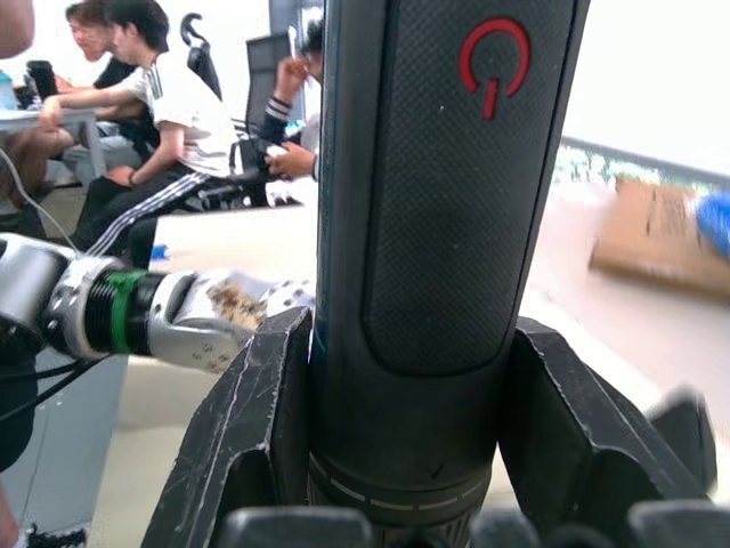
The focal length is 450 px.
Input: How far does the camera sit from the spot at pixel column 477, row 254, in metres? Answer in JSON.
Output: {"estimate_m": 0.062}
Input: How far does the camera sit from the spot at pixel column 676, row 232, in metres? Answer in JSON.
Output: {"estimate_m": 0.539}
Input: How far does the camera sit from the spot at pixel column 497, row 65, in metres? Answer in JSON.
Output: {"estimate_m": 0.055}
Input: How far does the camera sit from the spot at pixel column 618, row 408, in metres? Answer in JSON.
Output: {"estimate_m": 0.061}
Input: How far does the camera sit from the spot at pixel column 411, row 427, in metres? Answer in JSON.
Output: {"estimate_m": 0.072}
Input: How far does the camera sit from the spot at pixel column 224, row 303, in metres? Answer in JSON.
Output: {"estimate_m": 0.271}
